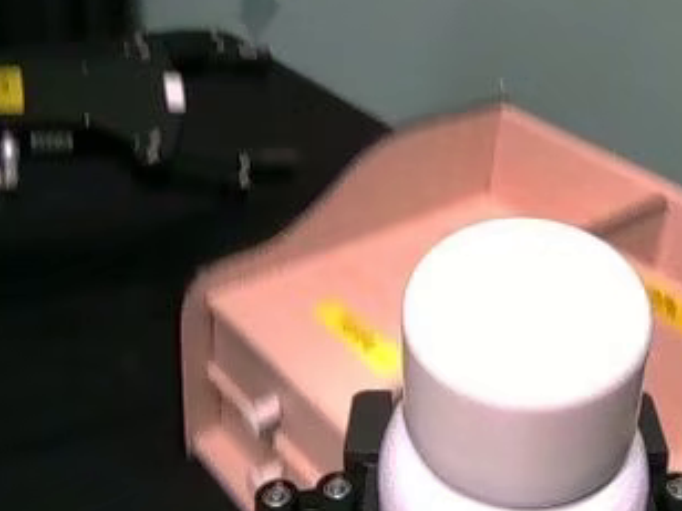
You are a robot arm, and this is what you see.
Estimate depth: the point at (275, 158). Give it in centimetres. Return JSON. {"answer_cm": 42.8}
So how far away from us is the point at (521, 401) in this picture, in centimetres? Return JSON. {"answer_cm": 10.8}
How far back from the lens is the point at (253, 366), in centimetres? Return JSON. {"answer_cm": 36.7}
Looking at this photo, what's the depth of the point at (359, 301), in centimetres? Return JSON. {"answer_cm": 38.4}
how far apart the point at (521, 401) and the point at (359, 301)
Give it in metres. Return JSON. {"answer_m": 0.276}
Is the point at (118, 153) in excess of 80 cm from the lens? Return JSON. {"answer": false}
